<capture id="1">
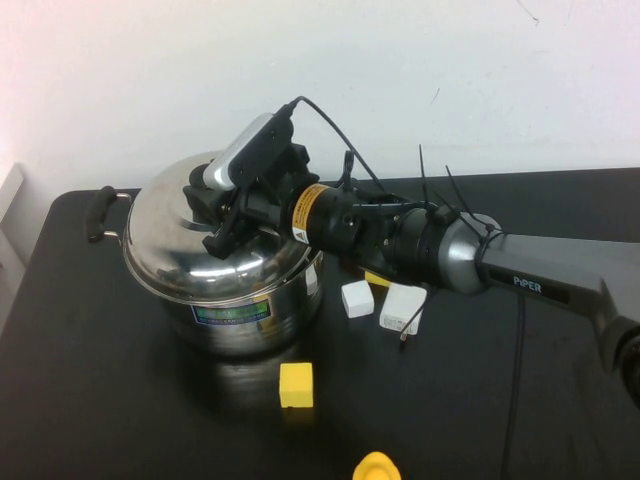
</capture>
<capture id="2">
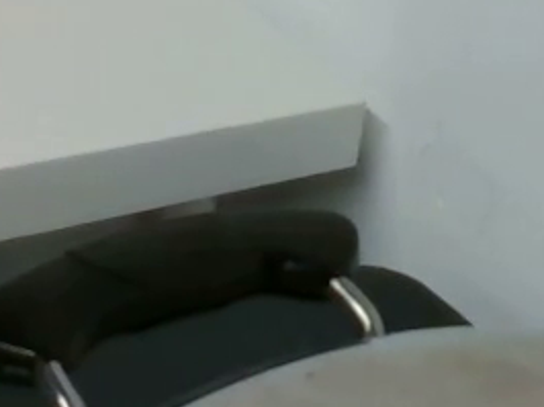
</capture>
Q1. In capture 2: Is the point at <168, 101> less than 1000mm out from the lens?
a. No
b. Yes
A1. b

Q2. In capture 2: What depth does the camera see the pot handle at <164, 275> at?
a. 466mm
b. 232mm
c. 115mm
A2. b

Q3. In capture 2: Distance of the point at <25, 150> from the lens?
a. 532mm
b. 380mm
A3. a

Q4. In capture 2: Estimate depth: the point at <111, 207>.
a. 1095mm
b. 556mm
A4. b

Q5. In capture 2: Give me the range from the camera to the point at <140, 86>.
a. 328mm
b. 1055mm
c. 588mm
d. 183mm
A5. c

